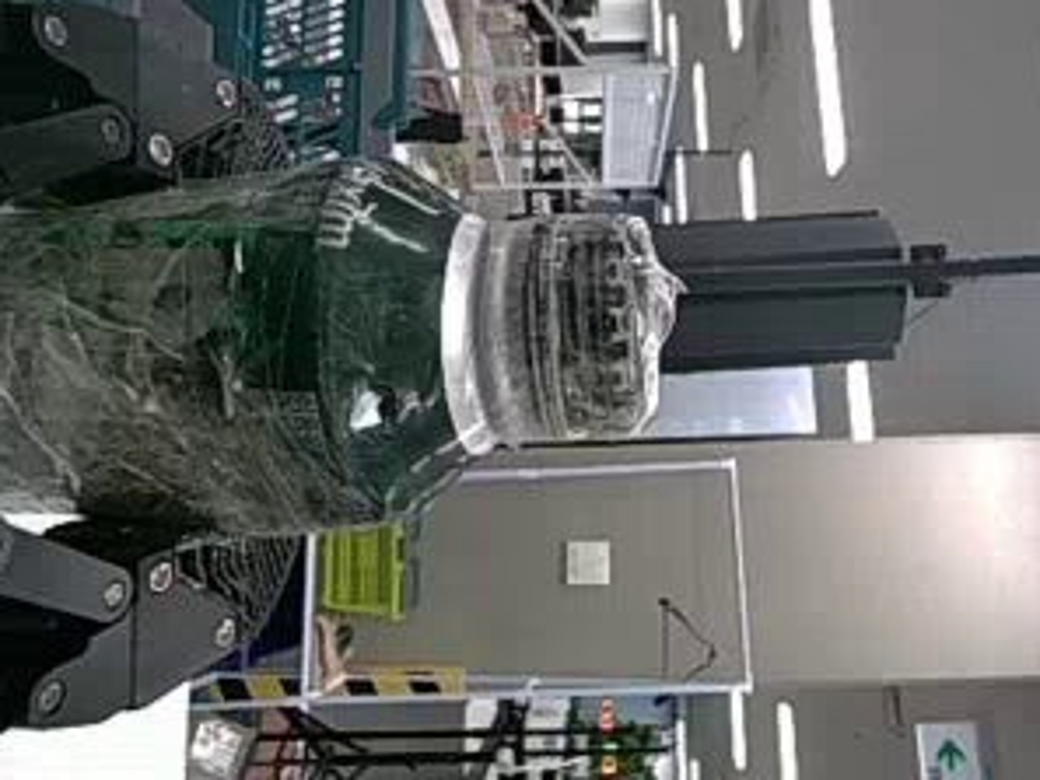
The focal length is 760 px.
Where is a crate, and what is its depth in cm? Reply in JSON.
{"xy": [362, 578], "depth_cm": 197.4}
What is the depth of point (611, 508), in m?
2.234
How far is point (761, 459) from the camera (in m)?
2.233
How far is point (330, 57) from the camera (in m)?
0.679
